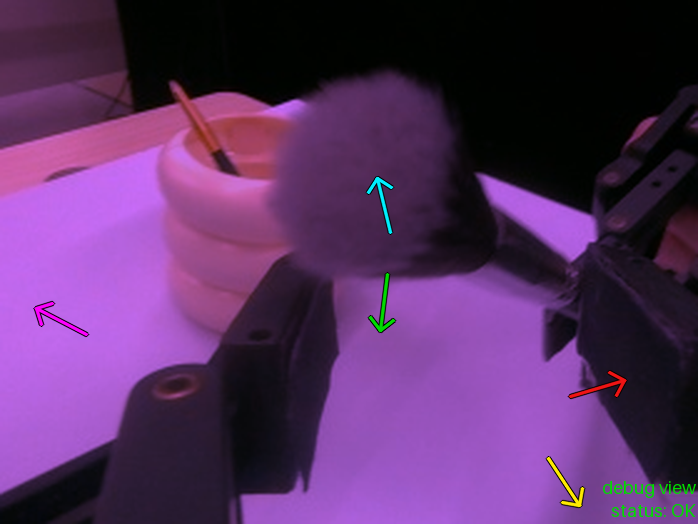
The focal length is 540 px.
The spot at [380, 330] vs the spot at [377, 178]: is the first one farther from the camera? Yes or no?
Yes.
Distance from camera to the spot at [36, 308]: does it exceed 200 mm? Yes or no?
Yes.
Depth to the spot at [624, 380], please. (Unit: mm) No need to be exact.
Roughly 80 mm.
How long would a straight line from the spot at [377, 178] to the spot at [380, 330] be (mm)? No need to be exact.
Somewhere around 280 mm.
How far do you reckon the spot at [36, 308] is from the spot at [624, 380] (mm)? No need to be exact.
317 mm or so.
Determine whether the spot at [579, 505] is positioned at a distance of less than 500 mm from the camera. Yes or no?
Yes.
